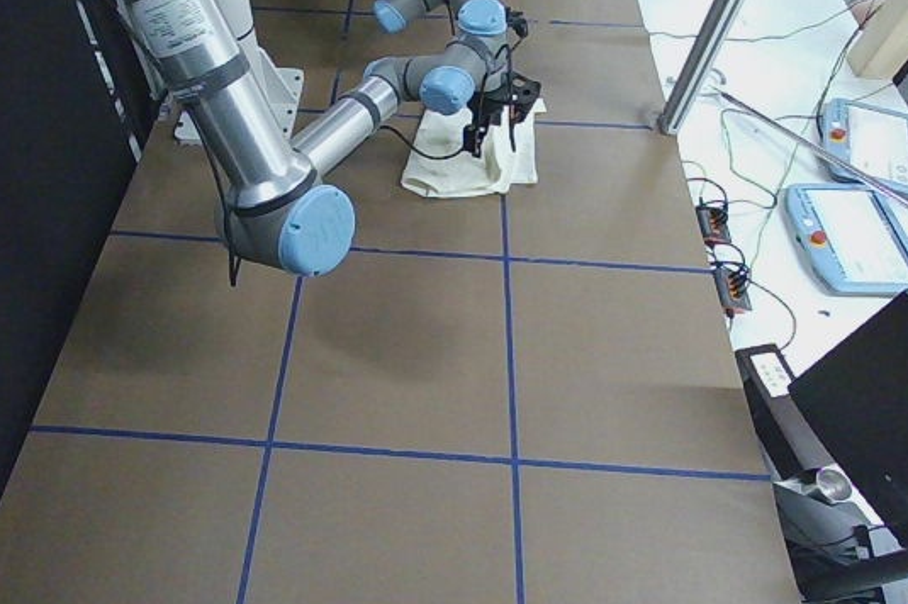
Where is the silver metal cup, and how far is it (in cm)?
(832, 482), 106.5 cm
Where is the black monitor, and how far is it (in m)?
(871, 397), 0.866 m
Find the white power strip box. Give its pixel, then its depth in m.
(774, 375), 1.129 m
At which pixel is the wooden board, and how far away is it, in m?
(900, 22), 1.594 m
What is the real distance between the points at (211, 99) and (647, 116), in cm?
113.0
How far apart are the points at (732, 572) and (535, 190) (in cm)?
76.9
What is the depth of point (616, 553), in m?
0.926
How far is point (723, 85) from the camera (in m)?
1.666
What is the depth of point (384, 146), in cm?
140.6
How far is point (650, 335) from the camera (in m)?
1.136
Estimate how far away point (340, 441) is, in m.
1.021
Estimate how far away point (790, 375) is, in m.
1.116
